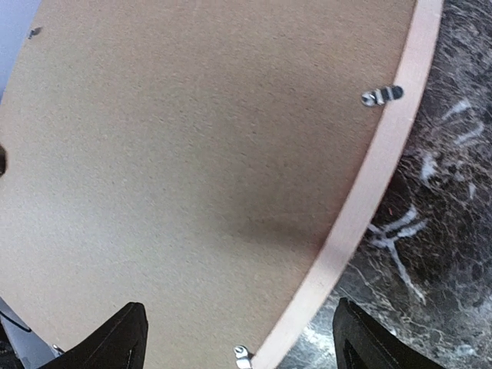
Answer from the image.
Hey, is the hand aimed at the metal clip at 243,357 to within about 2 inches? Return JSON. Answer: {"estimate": false}
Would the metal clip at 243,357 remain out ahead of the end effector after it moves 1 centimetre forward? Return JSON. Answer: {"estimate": true}
